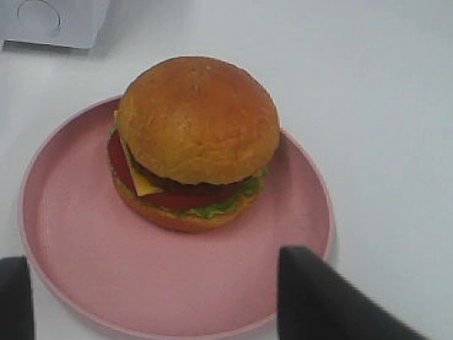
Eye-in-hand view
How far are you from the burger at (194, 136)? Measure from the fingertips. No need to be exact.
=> About 250 mm straight-line.
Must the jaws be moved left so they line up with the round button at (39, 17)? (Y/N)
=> Y
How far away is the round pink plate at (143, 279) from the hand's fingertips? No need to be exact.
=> I'd put it at 282 mm.
